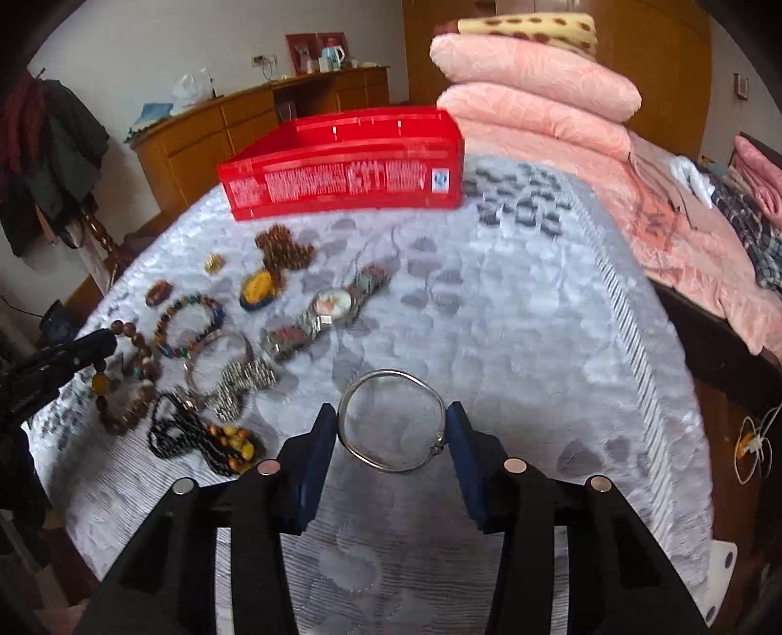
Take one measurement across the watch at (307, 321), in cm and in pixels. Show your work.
Actual span ~ 9.4 cm
Opposite edges: (261, 347), (388, 279)
Span in pixels = sqrt((388 - 261)**2 + (347 - 279)**2) = 144 px
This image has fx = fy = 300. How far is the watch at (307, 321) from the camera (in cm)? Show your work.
Depth = focal length * actual span / span in pixels = 300 * 9.4 / 144 = 19.6 cm
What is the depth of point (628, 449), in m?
0.11
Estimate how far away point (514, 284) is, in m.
0.19
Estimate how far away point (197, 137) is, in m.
1.05
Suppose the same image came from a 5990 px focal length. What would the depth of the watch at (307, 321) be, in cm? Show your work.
Depth = focal length * actual span / span in pixels = 5990 * 9.4 / 144 = 391.0 cm
